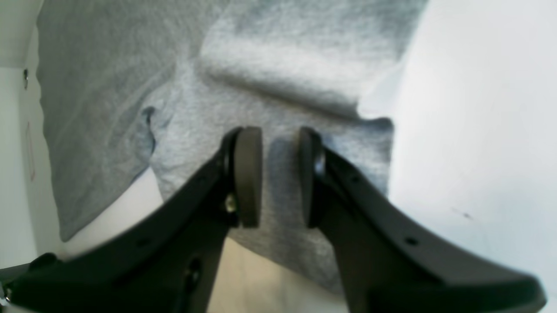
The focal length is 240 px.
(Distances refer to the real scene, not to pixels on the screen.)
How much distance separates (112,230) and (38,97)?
0.357 m

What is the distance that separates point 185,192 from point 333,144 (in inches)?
2.60

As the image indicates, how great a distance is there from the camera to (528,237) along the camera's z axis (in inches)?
3.27

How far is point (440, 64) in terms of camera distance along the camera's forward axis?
0.303 ft

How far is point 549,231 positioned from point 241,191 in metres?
0.107

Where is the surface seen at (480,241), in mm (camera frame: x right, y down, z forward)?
(78, 33, 91)

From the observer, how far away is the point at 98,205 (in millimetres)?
322

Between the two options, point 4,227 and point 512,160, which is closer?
point 512,160

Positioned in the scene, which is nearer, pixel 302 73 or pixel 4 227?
pixel 302 73

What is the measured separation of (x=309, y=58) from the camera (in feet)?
0.366

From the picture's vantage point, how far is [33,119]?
0.493m

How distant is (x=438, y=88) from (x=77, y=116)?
414 mm

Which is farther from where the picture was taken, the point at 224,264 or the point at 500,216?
the point at 224,264

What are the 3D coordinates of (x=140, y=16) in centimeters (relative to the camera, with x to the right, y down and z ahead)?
(-12.3, -12.5, 21.0)

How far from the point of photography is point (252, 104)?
13.3 cm

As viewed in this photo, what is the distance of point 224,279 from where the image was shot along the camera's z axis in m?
0.183

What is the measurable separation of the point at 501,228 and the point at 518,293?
64 mm

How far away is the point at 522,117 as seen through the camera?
8.1cm

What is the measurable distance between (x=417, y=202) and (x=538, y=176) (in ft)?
0.127

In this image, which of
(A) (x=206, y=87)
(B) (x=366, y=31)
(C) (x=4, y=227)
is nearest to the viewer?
(B) (x=366, y=31)

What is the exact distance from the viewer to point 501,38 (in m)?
0.081

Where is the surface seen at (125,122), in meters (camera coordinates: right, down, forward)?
(-0.155, -0.035, 0.240)

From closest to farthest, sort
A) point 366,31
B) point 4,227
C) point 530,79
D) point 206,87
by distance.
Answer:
1. point 530,79
2. point 366,31
3. point 206,87
4. point 4,227
